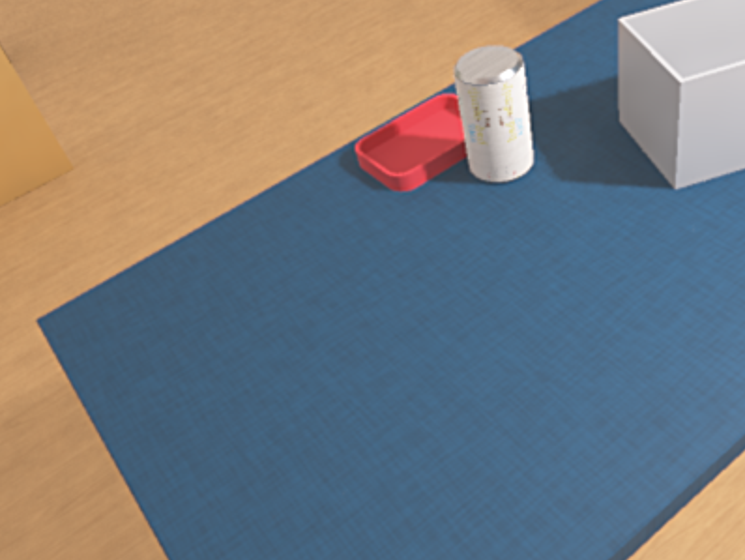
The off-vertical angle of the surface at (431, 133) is 90 degrees.
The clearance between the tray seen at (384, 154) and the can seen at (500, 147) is 0.8 cm.
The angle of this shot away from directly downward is 47 degrees.
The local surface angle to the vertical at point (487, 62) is 90 degrees.
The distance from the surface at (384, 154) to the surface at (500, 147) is 15.6 cm.
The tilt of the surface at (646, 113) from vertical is 0 degrees.
